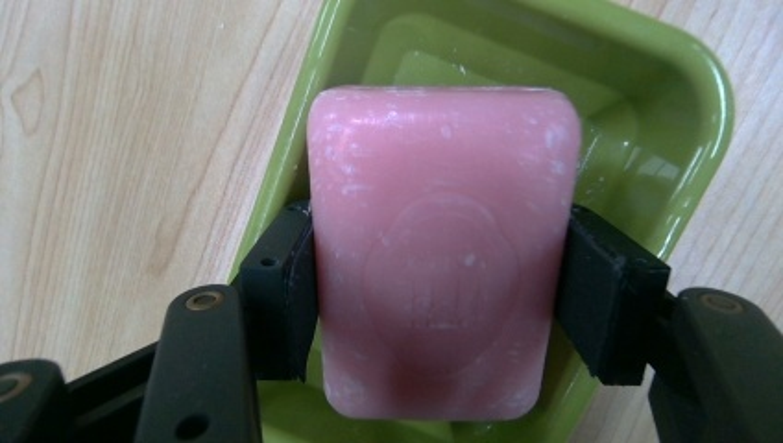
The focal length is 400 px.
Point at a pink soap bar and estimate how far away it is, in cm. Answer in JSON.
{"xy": [444, 161], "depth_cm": 6.9}
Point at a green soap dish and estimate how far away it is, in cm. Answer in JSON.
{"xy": [643, 80], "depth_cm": 9.1}
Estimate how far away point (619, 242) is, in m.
0.073
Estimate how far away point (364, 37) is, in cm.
9.8
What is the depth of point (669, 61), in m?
0.081
